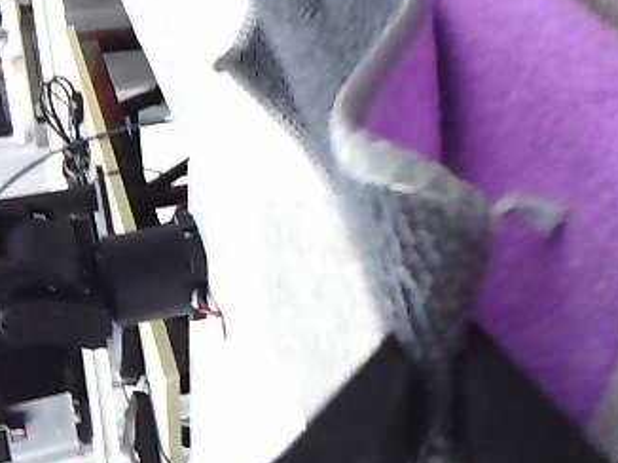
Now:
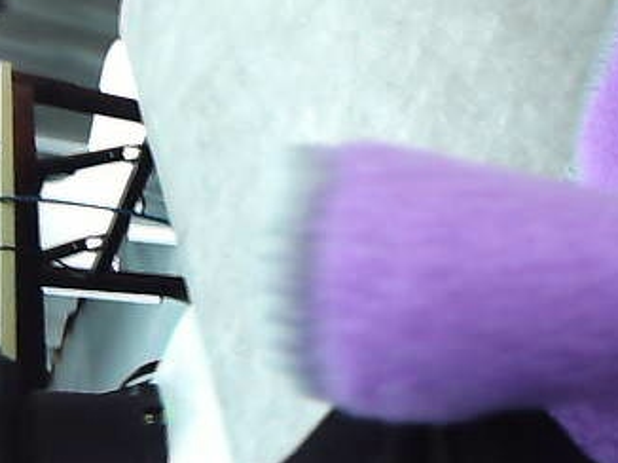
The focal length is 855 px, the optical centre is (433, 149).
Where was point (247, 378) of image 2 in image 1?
[215, 178]
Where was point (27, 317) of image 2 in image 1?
[147, 222]
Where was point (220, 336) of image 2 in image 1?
[200, 159]
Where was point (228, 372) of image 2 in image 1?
[209, 180]
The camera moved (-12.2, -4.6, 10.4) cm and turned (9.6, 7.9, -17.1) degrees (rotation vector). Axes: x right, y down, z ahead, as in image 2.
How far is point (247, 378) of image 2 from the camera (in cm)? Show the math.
Same point in image 1: (215, 178)
Lens distortion: small
Without the rotation = (215, 178) rotated by (-9.6, -7.9, 17.1) degrees = (61, 238)
Shift in x = 61 - 247 = -186 px
Pixels from centre = 61 - 433 = -372 px
Depth = (focal length * move right - pixels from centre * move ahead) / shift = (855 * (-12.2) - (-372) * 10.4) / (-186) = (-10431 - (-3868.8)) / (-186) = -6562.2 / (-186) = 35.3 cm
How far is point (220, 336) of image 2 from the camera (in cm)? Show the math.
Same point in image 1: (200, 159)
Lens distortion: small
Without the rotation = (200, 159) rotated by (-9.6, -7.9, 17.1) degrees = (52, 214)
Shift in x = 52 - 220 = -168 px
Pixels from centre = 52 - 433 = -381 px
Depth = (focal length * move right - pixels from centre * move ahead) / shift = (855 * (-12.2) - (-381) * 10.4) / (-168) = (-10431 - (-3962.4)) / (-168) = -6468.6 / (-168) = 38.5 cm
